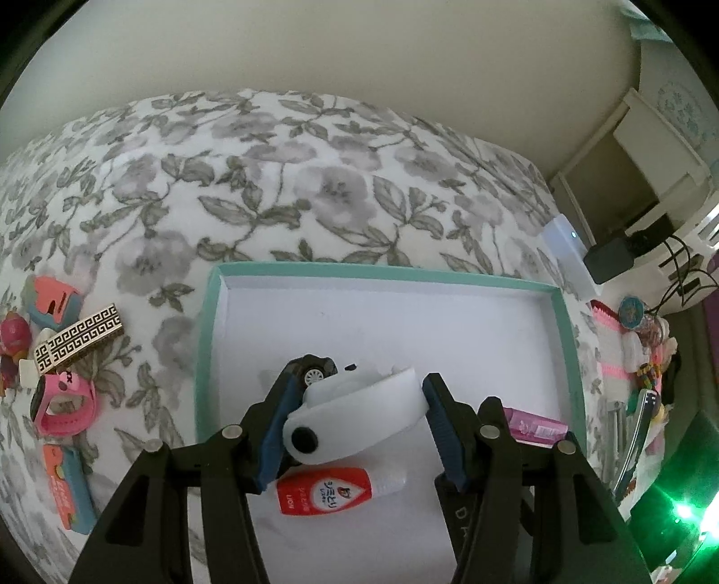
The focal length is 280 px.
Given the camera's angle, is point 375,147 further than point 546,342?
Yes

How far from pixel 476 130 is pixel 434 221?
27.4 cm

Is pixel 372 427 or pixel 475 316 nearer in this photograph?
pixel 372 427

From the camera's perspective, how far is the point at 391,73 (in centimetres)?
28.5

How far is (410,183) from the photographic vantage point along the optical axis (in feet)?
0.839

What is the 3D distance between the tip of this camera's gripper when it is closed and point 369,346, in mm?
53

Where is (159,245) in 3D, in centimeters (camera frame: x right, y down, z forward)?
(-15.7, -5.0, 17.3)

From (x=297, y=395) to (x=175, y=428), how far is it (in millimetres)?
104

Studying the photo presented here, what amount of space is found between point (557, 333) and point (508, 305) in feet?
0.210

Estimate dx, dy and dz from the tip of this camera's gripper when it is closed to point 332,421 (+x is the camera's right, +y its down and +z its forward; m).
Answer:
(-0.008, 0.002, -0.046)

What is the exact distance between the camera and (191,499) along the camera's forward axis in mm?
120

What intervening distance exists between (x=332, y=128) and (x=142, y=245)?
9.14 inches

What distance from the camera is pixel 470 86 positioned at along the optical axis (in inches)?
11.41

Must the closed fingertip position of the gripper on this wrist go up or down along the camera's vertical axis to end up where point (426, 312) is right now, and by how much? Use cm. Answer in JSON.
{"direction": "up", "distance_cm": 3.2}

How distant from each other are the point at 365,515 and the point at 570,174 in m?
0.629

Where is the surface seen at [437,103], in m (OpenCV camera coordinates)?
(0.121, -0.314, 0.323)

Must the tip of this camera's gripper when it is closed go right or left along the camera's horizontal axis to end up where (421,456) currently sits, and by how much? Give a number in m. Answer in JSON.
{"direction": "right", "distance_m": 0.042}

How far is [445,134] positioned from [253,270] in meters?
0.332

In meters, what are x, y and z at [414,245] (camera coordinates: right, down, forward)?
(0.048, -0.054, 0.228)

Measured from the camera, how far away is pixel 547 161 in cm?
38.9

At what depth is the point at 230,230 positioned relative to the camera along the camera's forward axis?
0.191m

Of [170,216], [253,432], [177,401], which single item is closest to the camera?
[253,432]

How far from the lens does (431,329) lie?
0.198 m

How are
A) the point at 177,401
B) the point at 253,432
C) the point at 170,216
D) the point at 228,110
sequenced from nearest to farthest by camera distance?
1. the point at 253,432
2. the point at 177,401
3. the point at 170,216
4. the point at 228,110

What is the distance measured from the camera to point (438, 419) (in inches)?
3.57

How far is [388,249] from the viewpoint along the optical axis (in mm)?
219

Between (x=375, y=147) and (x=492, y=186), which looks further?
(x=492, y=186)
